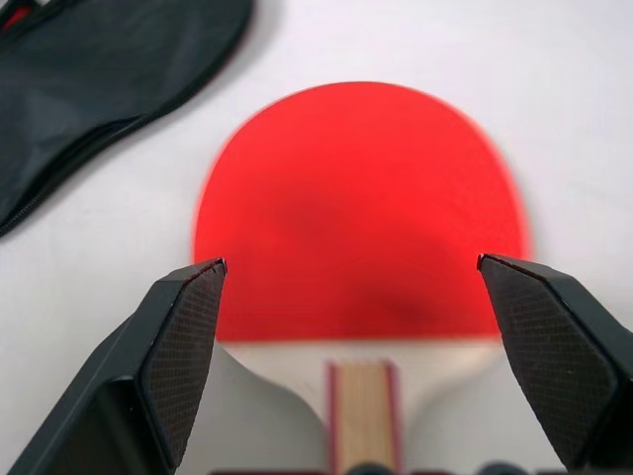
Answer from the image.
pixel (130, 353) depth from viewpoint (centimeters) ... 6
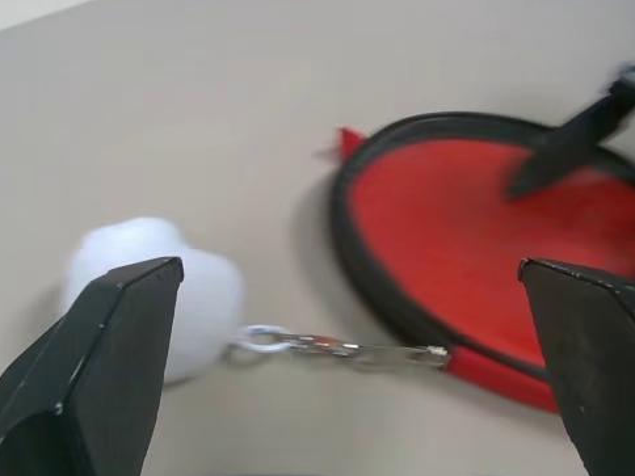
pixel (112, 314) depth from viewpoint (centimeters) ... 7
